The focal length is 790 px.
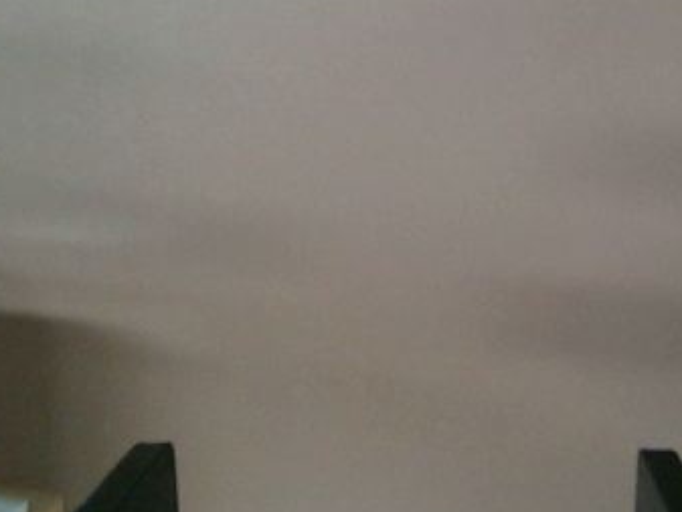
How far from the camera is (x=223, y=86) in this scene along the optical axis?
1.333 ft

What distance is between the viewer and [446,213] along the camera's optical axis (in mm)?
397

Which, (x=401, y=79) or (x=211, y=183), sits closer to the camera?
(x=401, y=79)

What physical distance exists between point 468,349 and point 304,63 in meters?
0.171

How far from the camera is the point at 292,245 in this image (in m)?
0.423

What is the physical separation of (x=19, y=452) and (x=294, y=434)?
16.9cm

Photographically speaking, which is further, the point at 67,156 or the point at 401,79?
the point at 67,156

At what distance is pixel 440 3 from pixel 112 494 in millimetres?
291

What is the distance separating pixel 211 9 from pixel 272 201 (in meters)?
0.102

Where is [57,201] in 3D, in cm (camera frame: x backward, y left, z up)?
(-44.9, 15.1, 3.1)

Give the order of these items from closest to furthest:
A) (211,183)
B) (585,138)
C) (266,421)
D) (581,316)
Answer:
(585,138) → (581,316) → (211,183) → (266,421)

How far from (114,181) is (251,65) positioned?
10.0cm

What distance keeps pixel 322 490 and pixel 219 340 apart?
10.4 cm

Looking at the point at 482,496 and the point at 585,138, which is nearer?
the point at 585,138

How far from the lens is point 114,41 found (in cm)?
41.3

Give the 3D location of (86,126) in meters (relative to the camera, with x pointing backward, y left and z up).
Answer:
(-0.431, 0.132, 0.069)

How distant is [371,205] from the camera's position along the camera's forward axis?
406 millimetres

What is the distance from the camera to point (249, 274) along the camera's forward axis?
0.434 metres

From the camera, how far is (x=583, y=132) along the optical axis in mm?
369

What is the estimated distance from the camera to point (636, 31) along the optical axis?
348 millimetres

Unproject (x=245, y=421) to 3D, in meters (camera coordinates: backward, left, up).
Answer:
(-0.462, 0.051, -0.092)

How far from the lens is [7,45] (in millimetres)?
429

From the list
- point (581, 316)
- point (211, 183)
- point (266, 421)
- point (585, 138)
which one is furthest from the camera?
point (266, 421)
